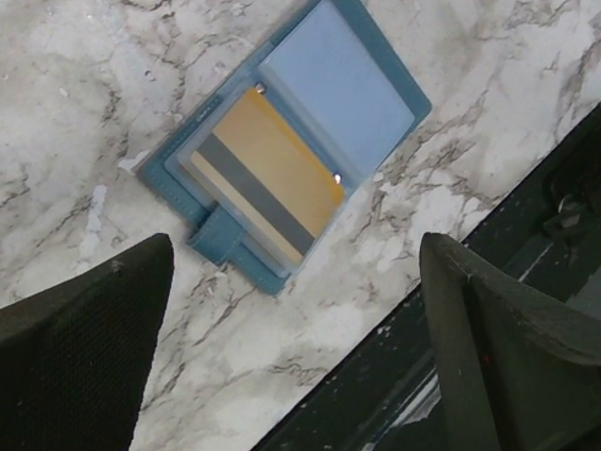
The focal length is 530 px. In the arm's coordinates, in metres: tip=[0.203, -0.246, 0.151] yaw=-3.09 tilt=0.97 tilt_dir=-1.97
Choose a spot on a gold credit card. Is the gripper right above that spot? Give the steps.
Gold credit card: at (253, 159)
Spot straight below the gripper: (154, 205)
Error right in the picture: about 0.047 m
Error up in the picture: about 0.024 m
Picture right, in the arm's axes = (cos(yaw), sin(yaw)) = (cos(-3.09), sin(-3.09)) = (-0.999, -0.052)
Picture up, in the arm's axes = (-sin(yaw), cos(yaw)) = (0.052, -0.999)
Move = error right * picture right + error up * picture up = 0.047 * (-0.999, -0.052) + 0.024 * (0.052, -0.999) = (-0.046, -0.026) m
Goal = tip + move = (0.203, -0.246) + (-0.046, -0.026) = (0.157, -0.272) m
Distance to move = sqrt((-0.046)^2 + (-0.026)^2) = 0.053 m
Lined up (within 0.02 m)? 0.053 >= 0.02, so no
